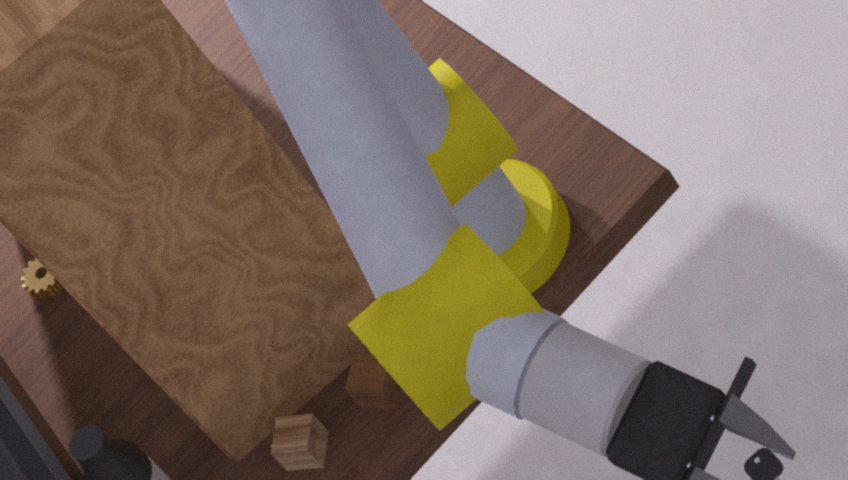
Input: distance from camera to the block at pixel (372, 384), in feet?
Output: 8.6 feet
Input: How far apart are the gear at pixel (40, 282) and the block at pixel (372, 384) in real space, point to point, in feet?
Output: 1.2 feet
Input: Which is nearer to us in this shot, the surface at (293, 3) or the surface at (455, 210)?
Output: the surface at (293, 3)
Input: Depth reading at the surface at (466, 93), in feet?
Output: 8.3 feet
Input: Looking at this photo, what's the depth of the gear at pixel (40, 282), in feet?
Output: 9.3 feet
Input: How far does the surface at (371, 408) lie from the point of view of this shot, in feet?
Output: 8.7 feet
